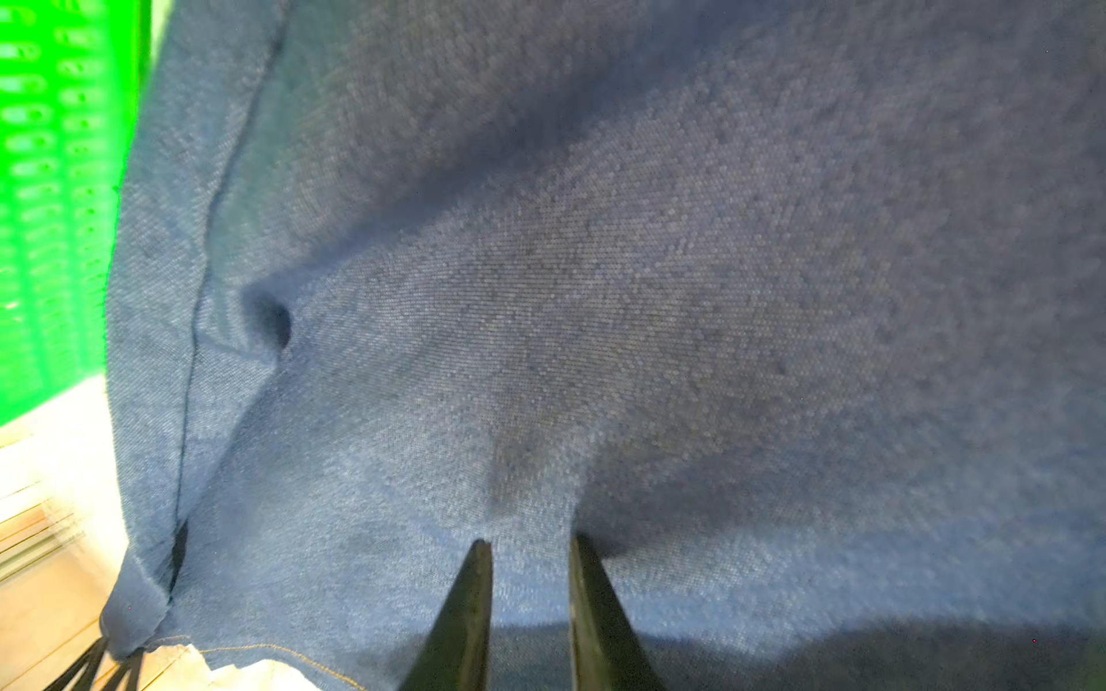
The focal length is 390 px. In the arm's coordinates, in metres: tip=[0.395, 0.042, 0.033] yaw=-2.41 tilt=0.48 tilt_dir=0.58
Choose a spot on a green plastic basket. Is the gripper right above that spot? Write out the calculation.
Green plastic basket: at (75, 46)
Going straight down, the gripper lands at: (535, 536)
Gap right in the image ≈ -0.116 m
Gap up in the image ≈ 0.108 m
Image right, in the arm's axes = (cos(yaw), sin(yaw)) = (cos(-2.41), sin(-2.41)) = (-0.744, -0.668)
Image up, in the arm's axes = (-sin(yaw), cos(yaw)) = (0.668, -0.744)
Move = gap right * image right + gap up * image up = -0.116 * (-0.744, -0.668) + 0.108 * (0.668, -0.744) = (0.158, -0.003) m
Goal = tip + move = (0.395, 0.042) + (0.158, -0.003) = (0.553, 0.039) m
Distance to move = sqrt(0.158^2 + (-0.003)^2) = 0.158 m
Lined up (within 0.02 m)? 0.158 >= 0.02, so no
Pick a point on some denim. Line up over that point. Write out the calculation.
Denim: at (662, 277)
Going straight down, the gripper lands at: (535, 536)
Gap right in the image ≈ 0.022 m
Gap up in the image ≈ 0.065 m
Image right, in the arm's axes = (cos(yaw), sin(yaw)) = (cos(-2.41), sin(-2.41)) = (-0.744, -0.668)
Image up, in the arm's axes = (-sin(yaw), cos(yaw)) = (0.668, -0.744)
Move = gap right * image right + gap up * image up = 0.022 * (-0.744, -0.668) + 0.065 * (0.668, -0.744) = (0.027, -0.063) m
Goal = tip + move = (0.395, 0.042) + (0.027, -0.063) = (0.422, -0.021) m
Distance to move = sqrt(0.027^2 + (-0.063)^2) = 0.069 m
Lined up before the move (within 0.02 m)? 0.069 >= 0.02, so no
